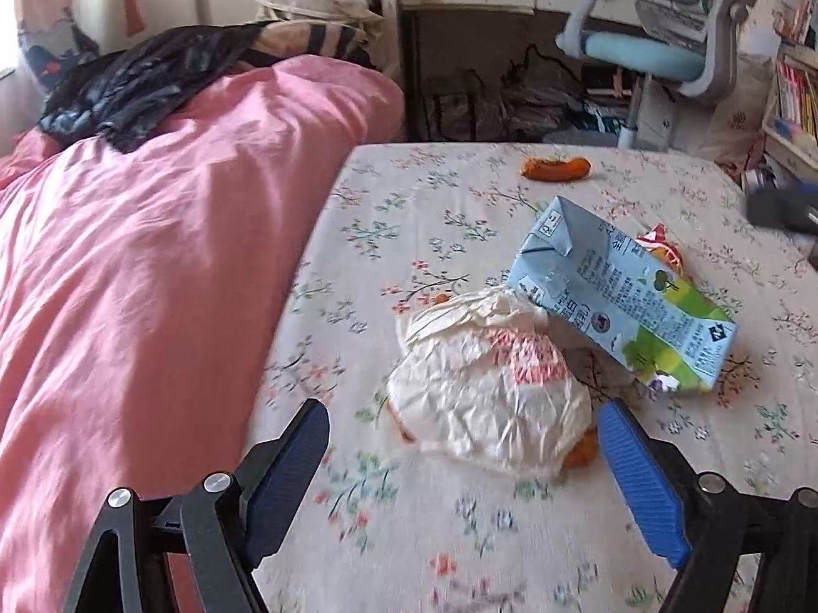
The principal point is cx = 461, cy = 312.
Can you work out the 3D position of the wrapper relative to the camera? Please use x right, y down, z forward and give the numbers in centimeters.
(1.5, 3.6, 15.6)
